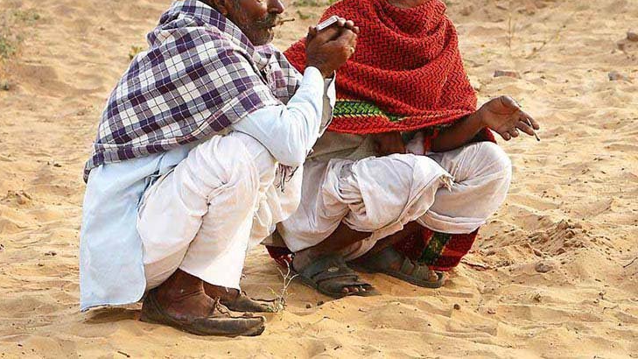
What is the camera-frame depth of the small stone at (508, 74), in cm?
1339.1
